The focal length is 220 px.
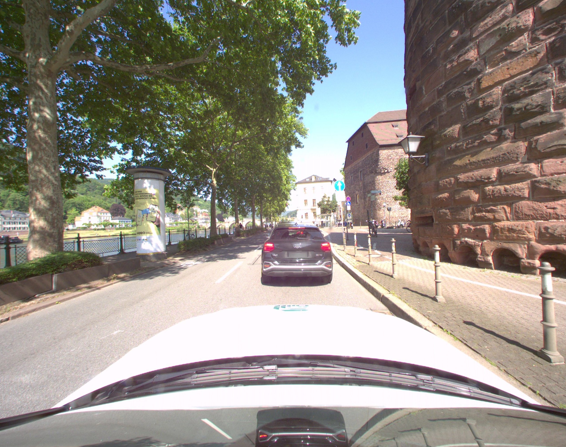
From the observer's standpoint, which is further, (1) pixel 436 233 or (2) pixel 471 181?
(1) pixel 436 233

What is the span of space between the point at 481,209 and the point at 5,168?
64.4ft

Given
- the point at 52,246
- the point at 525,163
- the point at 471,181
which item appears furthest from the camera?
the point at 52,246

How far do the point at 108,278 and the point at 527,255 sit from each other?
429 inches

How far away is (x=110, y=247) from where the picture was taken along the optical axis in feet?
39.9

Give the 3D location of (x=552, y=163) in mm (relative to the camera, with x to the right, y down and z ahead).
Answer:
(5244, -1150, 4081)

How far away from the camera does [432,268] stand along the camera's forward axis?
209 inches

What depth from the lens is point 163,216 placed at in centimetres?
1069

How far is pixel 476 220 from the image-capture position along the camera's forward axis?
17.0 ft

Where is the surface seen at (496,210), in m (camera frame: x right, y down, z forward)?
(4.82, -0.29, 4.77)

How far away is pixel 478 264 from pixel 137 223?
492 inches

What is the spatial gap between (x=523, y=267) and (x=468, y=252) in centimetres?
126

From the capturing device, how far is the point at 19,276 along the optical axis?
4.84 meters

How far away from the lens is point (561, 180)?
3952 millimetres

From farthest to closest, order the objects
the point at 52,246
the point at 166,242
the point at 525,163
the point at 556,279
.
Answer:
the point at 166,242 → the point at 52,246 → the point at 525,163 → the point at 556,279

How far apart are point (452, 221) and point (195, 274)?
7.72 meters

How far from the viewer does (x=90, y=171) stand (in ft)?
41.3

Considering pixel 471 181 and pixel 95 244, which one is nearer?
pixel 471 181

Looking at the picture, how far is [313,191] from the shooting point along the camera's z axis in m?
68.6

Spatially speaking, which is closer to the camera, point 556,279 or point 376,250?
point 556,279

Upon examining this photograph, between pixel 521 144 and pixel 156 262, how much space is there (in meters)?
12.4

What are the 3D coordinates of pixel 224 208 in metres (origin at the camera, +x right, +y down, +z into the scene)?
(-10.79, -2.80, 39.82)

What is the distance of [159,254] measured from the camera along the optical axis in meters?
10.3
